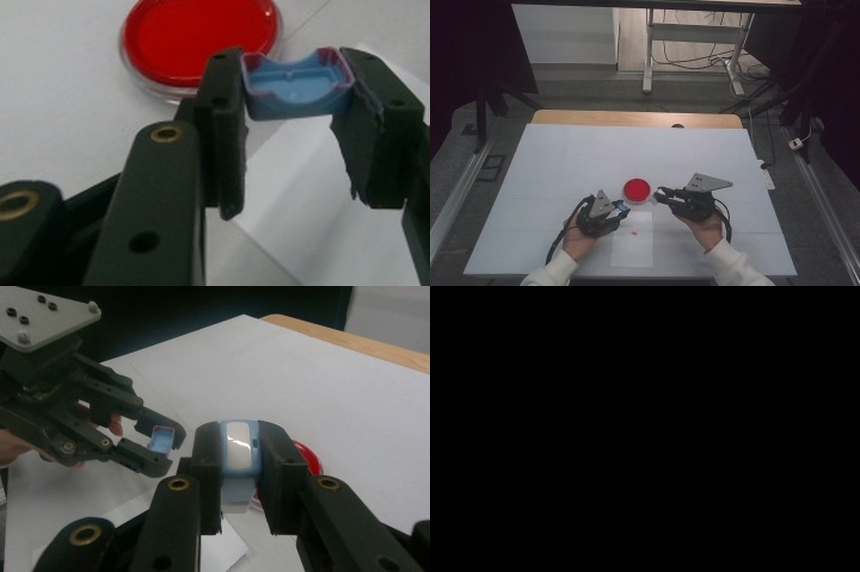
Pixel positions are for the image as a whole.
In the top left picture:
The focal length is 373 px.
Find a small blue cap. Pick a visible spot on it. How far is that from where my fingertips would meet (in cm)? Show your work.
Where the fingertips would meet: at (281, 98), depth ≈ 10.8 cm
Small blue cap: at (297, 84), depth ≈ 8.1 cm
Forward = object depth - fingertip depth = 8.1 - 10.8 = -2.7 cm
Right of the fingertips ≈ 0.2 cm
Down from the fingertips ≈ -0.2 cm
Straight-line distance = √(forward² + right² + down²) = √((-2.7)² + 0.2² + (-0.2)²) = 2.7 cm
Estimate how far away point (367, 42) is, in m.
0.191
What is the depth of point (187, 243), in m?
0.047
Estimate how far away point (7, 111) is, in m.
0.174
